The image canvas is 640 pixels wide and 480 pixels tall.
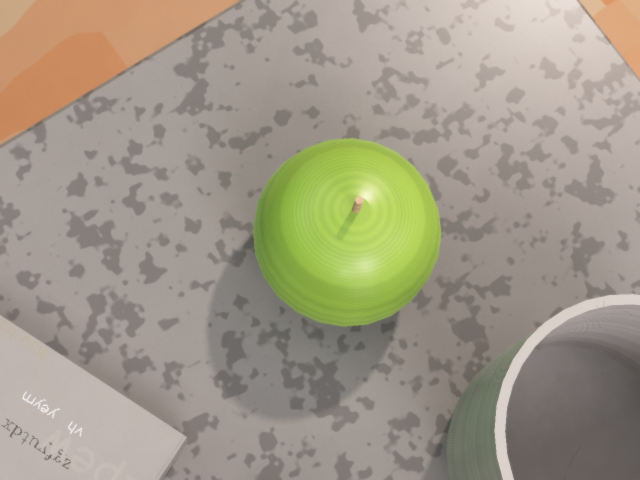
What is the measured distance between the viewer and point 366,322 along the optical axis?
15.98 inches

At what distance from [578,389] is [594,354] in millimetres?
14

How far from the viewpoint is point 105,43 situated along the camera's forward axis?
3.637 feet

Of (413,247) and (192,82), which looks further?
(192,82)

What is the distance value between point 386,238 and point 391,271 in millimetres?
11

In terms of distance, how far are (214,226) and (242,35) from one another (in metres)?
0.073

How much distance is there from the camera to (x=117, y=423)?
405mm

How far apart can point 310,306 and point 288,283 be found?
0.034 feet

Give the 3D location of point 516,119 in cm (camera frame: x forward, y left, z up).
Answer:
(45.8, -7.2, 4.4)

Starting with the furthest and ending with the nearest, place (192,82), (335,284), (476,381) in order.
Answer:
1. (192,82)
2. (476,381)
3. (335,284)

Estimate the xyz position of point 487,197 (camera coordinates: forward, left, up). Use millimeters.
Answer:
(450, -60, 15)

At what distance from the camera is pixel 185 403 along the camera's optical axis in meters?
0.423

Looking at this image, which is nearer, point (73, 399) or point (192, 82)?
point (73, 399)

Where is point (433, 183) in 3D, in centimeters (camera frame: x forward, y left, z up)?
(44.9, -4.1, 2.0)

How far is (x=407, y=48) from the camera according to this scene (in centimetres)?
46.1

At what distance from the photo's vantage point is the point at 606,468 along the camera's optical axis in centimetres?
42.5

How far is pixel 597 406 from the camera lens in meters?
0.430

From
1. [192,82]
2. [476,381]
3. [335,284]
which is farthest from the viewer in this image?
[192,82]

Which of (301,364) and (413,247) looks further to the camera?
(301,364)

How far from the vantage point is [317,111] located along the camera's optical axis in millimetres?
453

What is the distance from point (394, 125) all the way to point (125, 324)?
11.9 centimetres

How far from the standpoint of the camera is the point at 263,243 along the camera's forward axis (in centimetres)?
39.8

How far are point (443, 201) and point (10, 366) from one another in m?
0.160
